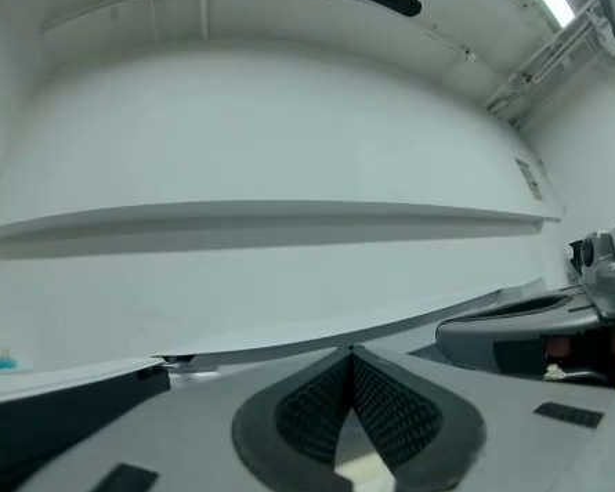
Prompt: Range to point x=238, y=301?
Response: About 808 millimeters.

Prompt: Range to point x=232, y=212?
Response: About 867 millimeters.

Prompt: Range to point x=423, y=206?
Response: About 964 millimeters.

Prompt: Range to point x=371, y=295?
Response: About 901 millimeters.

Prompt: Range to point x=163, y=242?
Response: About 826 millimeters.

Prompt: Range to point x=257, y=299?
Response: About 824 millimeters.

